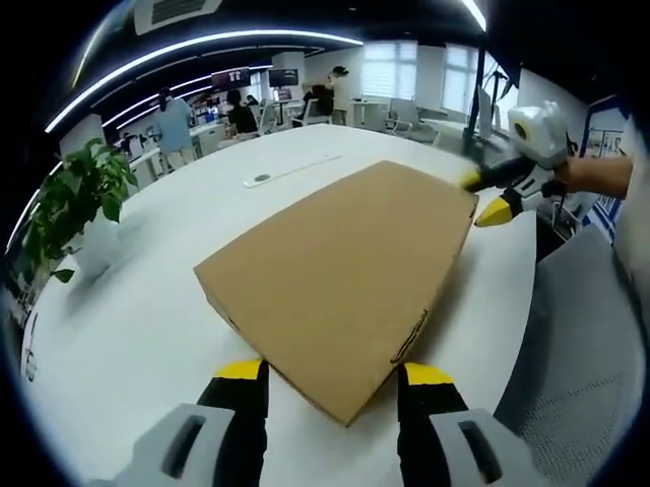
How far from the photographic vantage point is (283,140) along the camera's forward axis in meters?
0.776

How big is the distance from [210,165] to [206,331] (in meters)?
0.681

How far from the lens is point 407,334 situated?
0.105 m

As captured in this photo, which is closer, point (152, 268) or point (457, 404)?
point (457, 404)

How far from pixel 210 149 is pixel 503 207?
3.122m

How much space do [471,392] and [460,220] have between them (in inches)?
6.67

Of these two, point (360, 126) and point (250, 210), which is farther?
point (360, 126)

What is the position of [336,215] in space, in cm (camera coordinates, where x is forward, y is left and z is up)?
(17.6, -0.2, 4.1)

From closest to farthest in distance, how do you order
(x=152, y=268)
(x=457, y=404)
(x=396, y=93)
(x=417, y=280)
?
(x=457, y=404) → (x=417, y=280) → (x=152, y=268) → (x=396, y=93)

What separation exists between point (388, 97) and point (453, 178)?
451.6 centimetres

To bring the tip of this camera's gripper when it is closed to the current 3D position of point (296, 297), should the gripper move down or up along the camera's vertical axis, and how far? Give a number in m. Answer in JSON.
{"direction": "up", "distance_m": 0.031}

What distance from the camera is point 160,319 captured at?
0.209 metres

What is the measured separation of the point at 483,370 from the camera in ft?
0.532

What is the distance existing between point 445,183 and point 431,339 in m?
0.201

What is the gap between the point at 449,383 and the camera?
0.254 feet

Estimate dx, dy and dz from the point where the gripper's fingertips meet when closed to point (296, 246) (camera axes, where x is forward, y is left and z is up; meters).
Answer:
(0.025, 0.025, 0.063)

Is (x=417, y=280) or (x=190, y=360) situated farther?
(x=190, y=360)

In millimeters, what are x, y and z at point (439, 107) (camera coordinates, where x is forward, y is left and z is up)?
(2971, -2044, 3080)

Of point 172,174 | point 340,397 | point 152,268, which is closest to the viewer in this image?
point 340,397

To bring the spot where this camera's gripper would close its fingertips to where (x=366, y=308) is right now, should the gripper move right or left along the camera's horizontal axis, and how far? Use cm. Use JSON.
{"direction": "right", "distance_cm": 2.0}

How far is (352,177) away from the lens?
229 millimetres

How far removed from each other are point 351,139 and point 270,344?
853 millimetres

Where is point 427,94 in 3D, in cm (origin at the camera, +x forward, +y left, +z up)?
(297.3, -184.4, 339.0)

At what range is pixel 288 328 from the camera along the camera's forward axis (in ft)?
0.352

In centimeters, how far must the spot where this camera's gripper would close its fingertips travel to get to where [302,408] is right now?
8.4

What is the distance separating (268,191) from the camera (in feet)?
1.400

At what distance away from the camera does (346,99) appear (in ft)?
10.941
